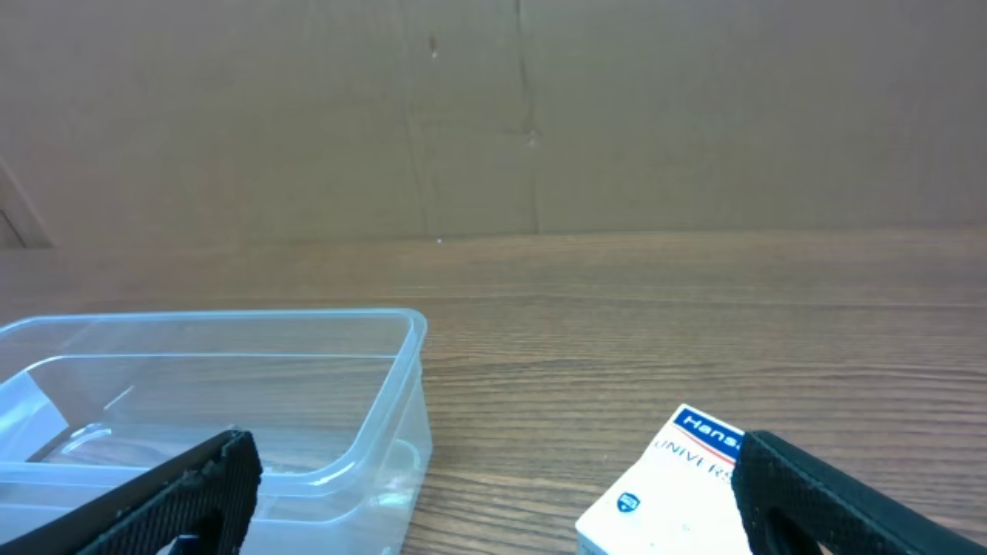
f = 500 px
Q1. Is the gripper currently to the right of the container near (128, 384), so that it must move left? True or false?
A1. true

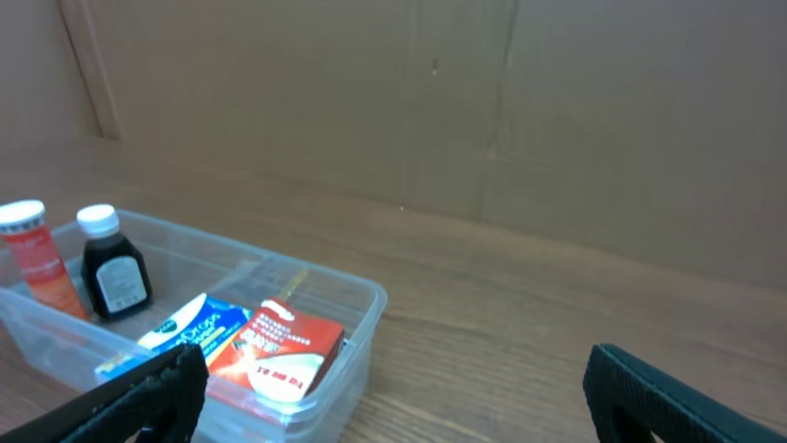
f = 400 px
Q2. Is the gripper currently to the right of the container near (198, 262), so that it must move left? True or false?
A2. true

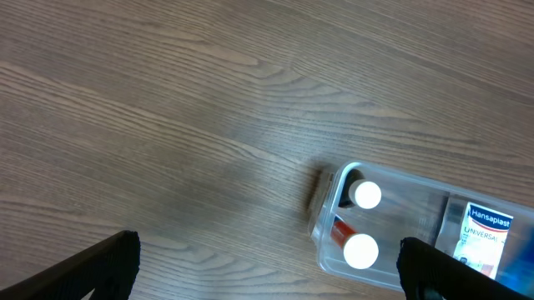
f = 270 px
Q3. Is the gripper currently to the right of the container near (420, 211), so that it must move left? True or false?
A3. false

